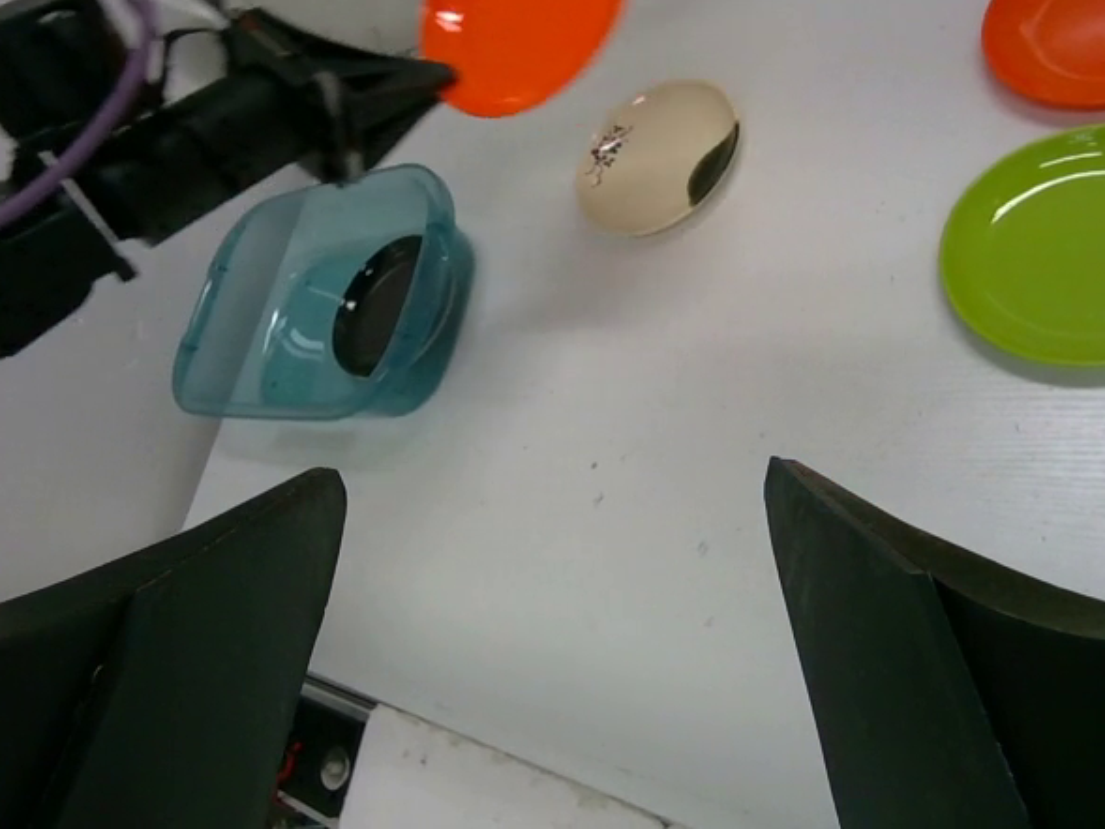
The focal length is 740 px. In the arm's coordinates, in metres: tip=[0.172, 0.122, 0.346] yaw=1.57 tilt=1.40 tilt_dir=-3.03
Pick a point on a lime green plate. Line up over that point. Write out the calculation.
Lime green plate: pixel (1057, 257)
Going straight down, the gripper lands at: (905, 661)
Error right in the image: about 0.127 m
Error up in the image: about 0.205 m
Image right, in the arm's axes = (cos(yaw), sin(yaw)) = (cos(1.57), sin(1.57)) = (0.001, 1.000)
Image up, in the arm's axes = (-sin(yaw), cos(yaw)) = (-1.000, 0.001)
Move = error right * image right + error up * image up = 0.127 * (0.001, 1.000) + 0.205 * (-1.000, 0.001) = (-0.205, 0.127) m
Goal = tip + move = (0.172, 0.122) + (-0.205, 0.127) = (-0.033, 0.249) m
Length of the move = sqrt((-0.205)^2 + 0.127^2) = 0.241 m
Lined up to begin with (within 0.02 m)? 0.241 >= 0.02, so no
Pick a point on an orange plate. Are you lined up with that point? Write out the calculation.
Orange plate: pixel (524, 2)
Going straight down, the gripper lands at: (905, 661)
Error right in the image: about -0.097 m
Error up in the image: about 0.351 m
Image right, in the arm's axes = (cos(yaw), sin(yaw)) = (cos(1.57), sin(1.57)) = (0.001, 1.000)
Image up, in the arm's axes = (-sin(yaw), cos(yaw)) = (-1.000, 0.001)
Move = error right * image right + error up * image up = -0.097 * (0.001, 1.000) + 0.351 * (-1.000, 0.001) = (-0.351, -0.097) m
Goal = tip + move = (0.172, 0.122) + (-0.351, -0.097) = (-0.179, 0.025) m
Length of the move = sqrt((-0.351)^2 + (-0.097)^2) = 0.364 m
Lined up (within 0.02 m)? 0.364 >= 0.02, so no
